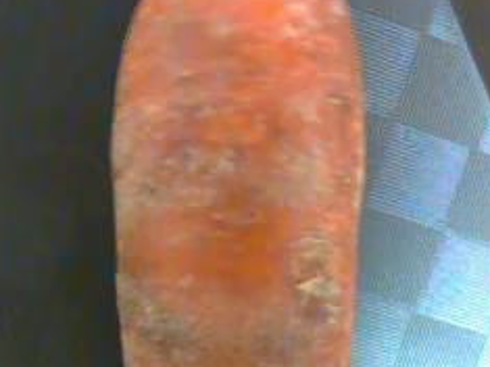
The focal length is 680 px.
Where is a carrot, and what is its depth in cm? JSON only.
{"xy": [238, 140], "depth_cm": 7.0}
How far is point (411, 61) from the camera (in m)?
0.09
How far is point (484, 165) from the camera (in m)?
0.10
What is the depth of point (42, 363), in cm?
9.7
